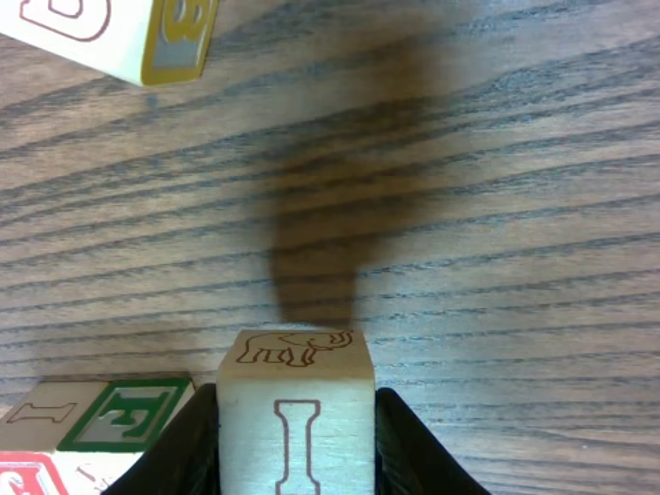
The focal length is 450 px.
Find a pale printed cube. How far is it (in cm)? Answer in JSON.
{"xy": [294, 376], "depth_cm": 8.1}
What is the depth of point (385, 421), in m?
0.080
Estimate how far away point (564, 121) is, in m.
0.099
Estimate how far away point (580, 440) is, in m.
0.131
